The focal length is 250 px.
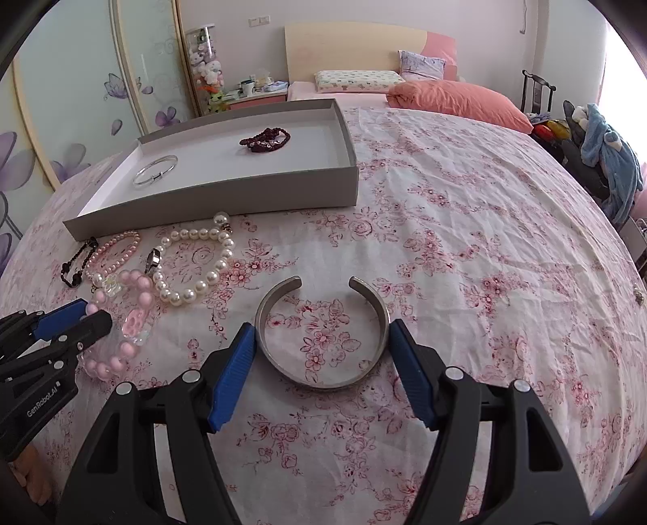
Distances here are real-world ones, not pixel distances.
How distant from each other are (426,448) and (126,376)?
0.170 metres

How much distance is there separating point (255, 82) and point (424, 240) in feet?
7.007

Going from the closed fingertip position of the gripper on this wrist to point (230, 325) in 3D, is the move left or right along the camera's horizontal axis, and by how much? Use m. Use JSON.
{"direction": "left", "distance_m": 0.052}

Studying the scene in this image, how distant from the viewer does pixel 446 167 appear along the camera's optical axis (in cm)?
22.5

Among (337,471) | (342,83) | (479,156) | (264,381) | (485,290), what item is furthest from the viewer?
(342,83)

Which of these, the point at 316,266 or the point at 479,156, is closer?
the point at 316,266

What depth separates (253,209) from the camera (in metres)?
0.180

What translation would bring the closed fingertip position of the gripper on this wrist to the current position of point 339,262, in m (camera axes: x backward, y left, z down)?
(-0.024, -0.009, -0.036)

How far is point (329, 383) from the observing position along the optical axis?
0.108 m

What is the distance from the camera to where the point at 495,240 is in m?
0.159

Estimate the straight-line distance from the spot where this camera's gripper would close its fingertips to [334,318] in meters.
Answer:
0.008

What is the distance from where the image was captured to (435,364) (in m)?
0.078

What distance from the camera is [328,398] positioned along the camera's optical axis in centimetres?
10.3

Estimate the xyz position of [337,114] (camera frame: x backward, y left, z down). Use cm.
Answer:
(-26.7, -1.8, -18.1)

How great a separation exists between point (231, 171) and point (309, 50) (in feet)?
6.602

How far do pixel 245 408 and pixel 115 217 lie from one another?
0.202 m

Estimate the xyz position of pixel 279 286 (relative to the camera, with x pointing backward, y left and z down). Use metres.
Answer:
(-0.135, 0.024, 0.013)

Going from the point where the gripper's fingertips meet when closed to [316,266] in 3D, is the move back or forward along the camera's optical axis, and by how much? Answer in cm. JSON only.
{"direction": "forward", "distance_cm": 2.3}

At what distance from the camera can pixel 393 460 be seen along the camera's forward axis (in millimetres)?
82

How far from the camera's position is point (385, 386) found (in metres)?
0.105

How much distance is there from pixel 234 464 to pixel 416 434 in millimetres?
86

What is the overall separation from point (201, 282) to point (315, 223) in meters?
0.087

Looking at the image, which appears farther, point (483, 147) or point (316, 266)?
point (483, 147)

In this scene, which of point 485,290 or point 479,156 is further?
point 479,156

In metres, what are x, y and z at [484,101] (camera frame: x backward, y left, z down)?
(-0.808, -0.760, -0.757)

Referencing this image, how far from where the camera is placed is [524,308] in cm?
12.1

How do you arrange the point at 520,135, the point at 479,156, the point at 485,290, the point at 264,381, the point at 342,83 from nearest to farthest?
the point at 264,381
the point at 485,290
the point at 479,156
the point at 520,135
the point at 342,83
